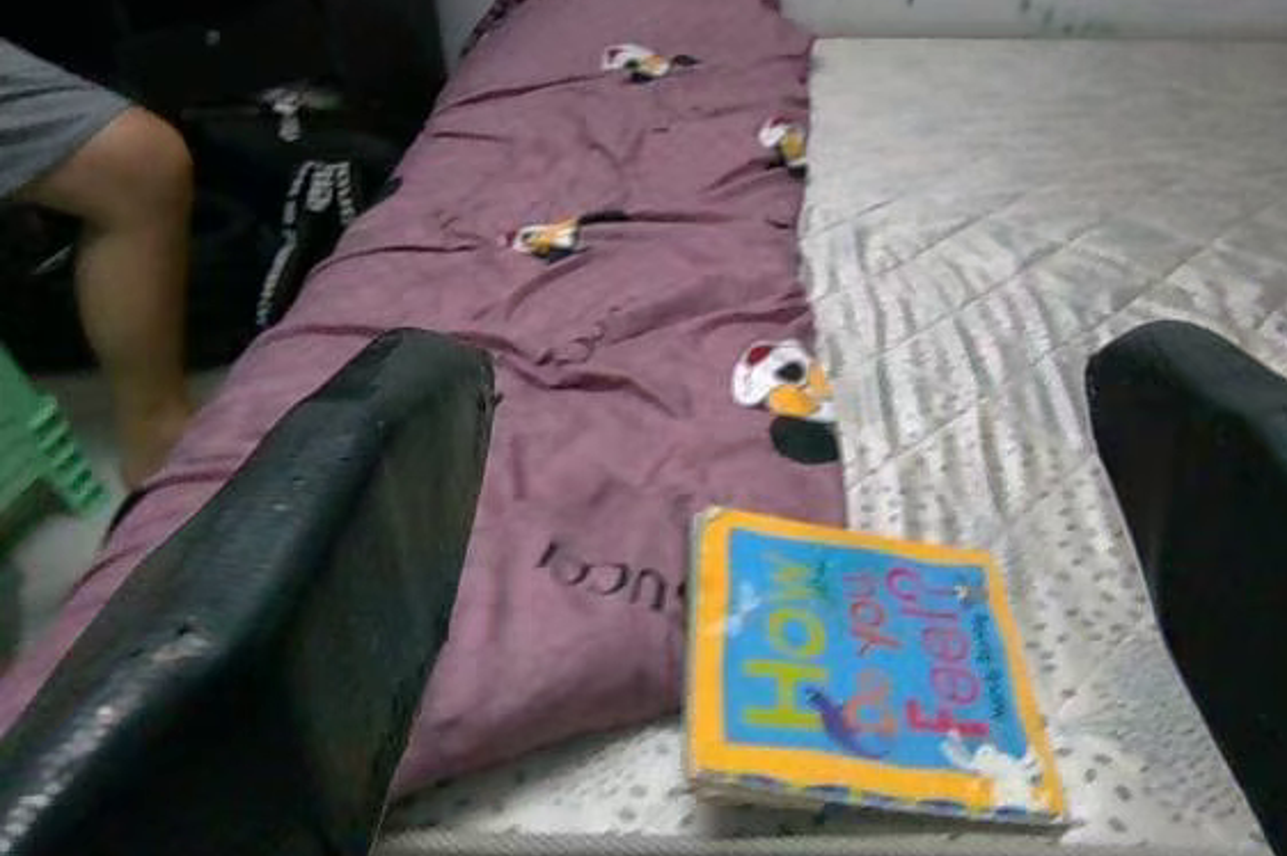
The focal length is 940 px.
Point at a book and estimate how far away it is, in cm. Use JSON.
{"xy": [869, 669], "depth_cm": 46.4}
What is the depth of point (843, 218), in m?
0.935
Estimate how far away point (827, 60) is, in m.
1.371
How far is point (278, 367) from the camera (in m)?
0.699
